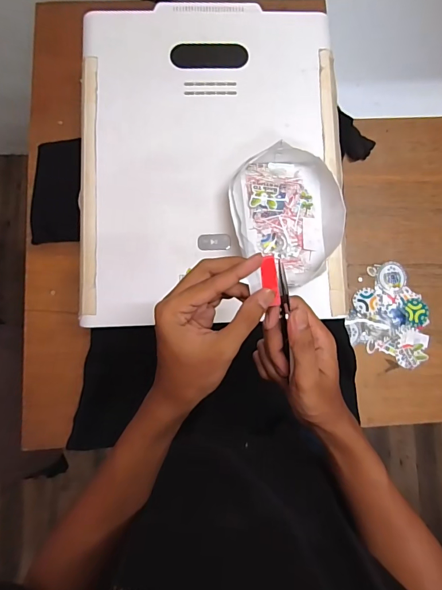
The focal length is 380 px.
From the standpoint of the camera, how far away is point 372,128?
73.8cm

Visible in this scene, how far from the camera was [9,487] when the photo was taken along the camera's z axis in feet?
4.811

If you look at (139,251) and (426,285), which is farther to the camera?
(426,285)

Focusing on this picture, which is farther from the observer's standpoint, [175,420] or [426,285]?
[426,285]

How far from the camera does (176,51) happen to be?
1.926 ft

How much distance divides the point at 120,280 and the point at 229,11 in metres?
0.469

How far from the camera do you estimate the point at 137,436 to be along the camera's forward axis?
34.2 cm

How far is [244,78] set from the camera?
58.1 cm

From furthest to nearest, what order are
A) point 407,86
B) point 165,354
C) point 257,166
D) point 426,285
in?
point 407,86
point 426,285
point 257,166
point 165,354

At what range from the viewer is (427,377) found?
2.338ft

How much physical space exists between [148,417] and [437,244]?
665 millimetres

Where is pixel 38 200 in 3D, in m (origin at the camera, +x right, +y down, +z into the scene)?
(-0.349, -0.184, 0.733)

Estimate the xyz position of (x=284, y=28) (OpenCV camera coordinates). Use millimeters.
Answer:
(101, -426, 573)

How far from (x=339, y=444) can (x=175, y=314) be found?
20.3 centimetres

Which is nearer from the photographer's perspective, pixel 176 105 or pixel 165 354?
pixel 165 354

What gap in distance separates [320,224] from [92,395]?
1.590 feet

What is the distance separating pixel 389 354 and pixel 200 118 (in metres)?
0.547

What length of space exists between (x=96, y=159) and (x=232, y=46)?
28.3cm

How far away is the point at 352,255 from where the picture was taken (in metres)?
0.738

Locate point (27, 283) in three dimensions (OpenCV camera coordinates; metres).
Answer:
(-0.361, -0.024, 0.726)

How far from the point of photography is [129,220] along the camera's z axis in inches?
22.46

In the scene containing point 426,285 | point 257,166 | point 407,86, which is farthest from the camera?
point 407,86

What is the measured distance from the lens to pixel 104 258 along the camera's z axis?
1.868 feet
